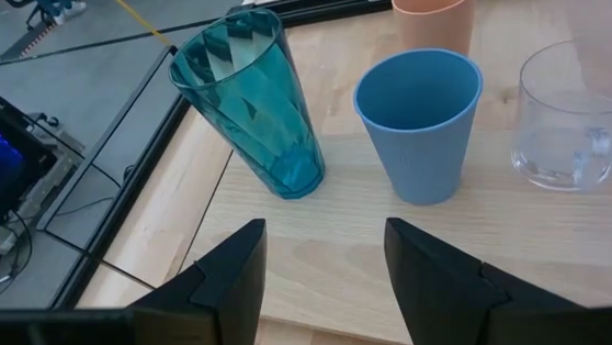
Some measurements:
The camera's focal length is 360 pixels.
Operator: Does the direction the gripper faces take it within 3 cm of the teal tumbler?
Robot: no
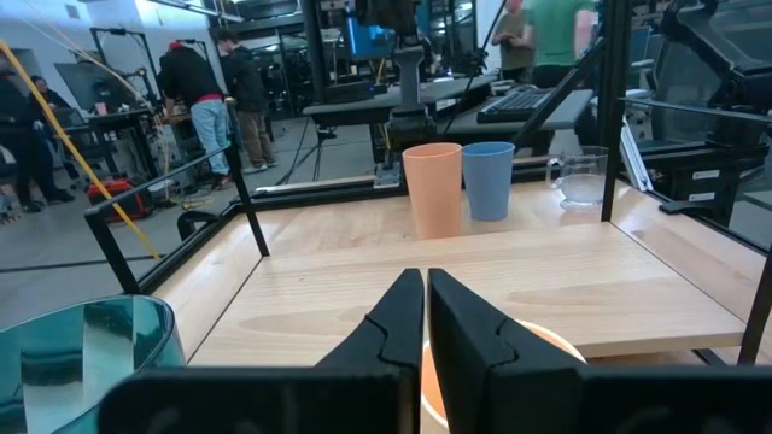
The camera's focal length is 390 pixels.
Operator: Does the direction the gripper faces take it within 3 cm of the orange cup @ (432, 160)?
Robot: no
